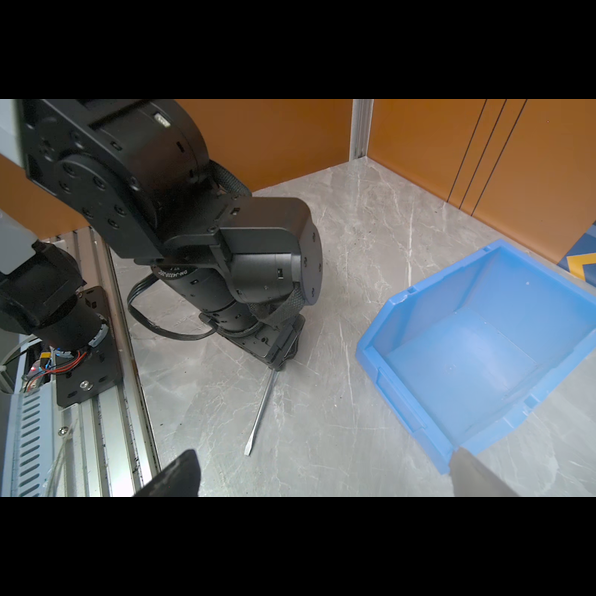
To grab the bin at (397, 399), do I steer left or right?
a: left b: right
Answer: b: right
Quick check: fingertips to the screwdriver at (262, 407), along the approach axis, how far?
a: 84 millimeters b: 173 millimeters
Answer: b: 173 millimeters
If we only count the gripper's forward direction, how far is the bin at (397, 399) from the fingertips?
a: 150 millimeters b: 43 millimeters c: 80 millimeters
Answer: a: 150 millimeters
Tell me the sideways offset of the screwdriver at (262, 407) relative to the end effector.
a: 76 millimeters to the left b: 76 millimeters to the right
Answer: a: 76 millimeters to the left
